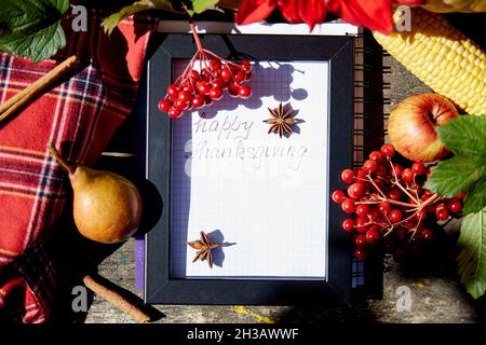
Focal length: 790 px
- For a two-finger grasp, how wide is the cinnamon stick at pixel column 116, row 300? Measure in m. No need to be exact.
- The cinnamon stick at pixel column 116, row 300 is roughly 0.01 m across.
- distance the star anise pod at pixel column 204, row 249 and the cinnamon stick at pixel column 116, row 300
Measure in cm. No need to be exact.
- The segment joining the star anise pod at pixel column 204, row 249 and the cinnamon stick at pixel column 116, row 300 has a length of 9 cm.
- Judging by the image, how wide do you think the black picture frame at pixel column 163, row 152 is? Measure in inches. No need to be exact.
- The width across the black picture frame at pixel column 163, row 152 works out to 6 in.
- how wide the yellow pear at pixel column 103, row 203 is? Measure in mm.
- The yellow pear at pixel column 103, row 203 has a width of 52 mm.
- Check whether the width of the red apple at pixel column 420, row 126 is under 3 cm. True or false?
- False
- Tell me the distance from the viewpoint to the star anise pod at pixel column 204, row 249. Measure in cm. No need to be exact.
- The depth of the star anise pod at pixel column 204, row 249 is 61 cm.
